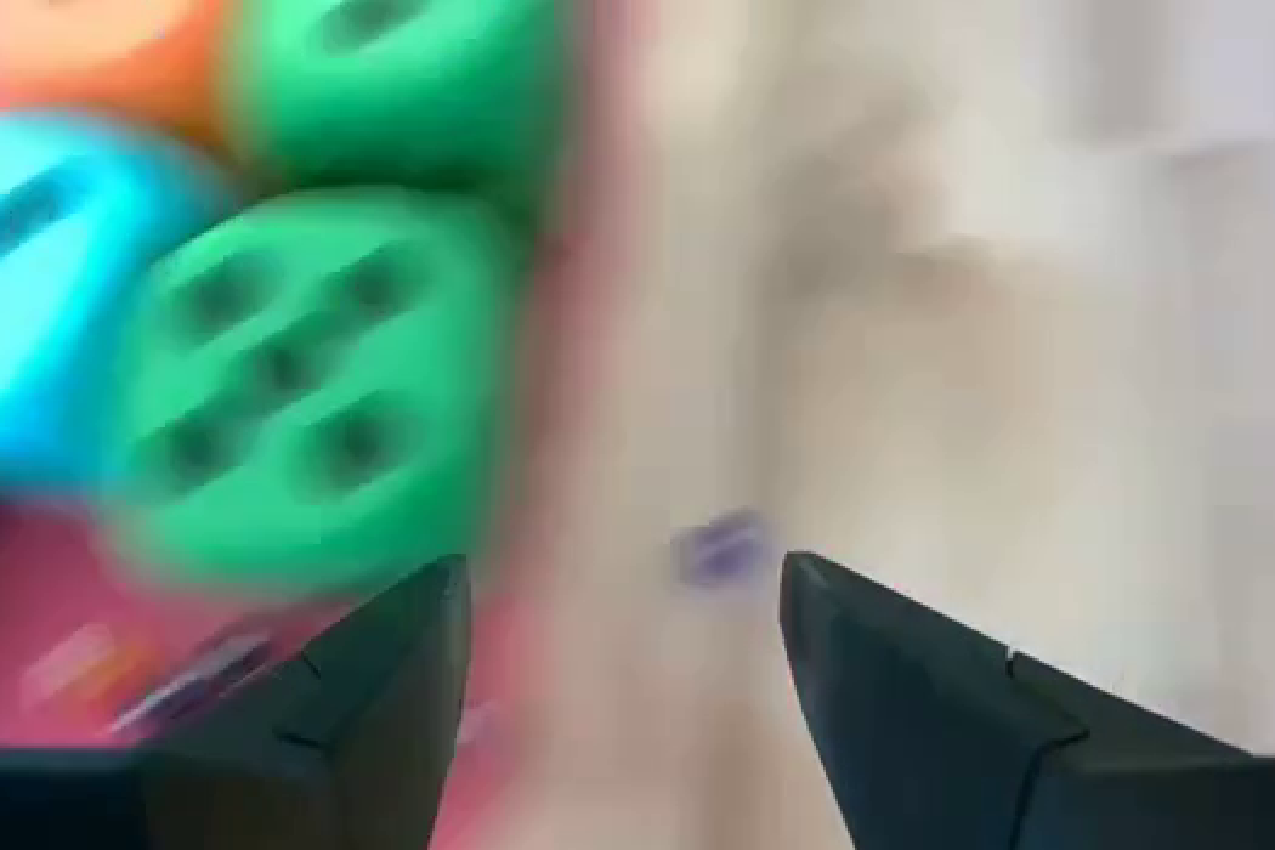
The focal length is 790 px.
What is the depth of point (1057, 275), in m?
0.22
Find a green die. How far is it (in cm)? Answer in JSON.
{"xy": [314, 365], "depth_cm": 15.4}
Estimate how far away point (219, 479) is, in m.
0.15
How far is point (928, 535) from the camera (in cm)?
20.5
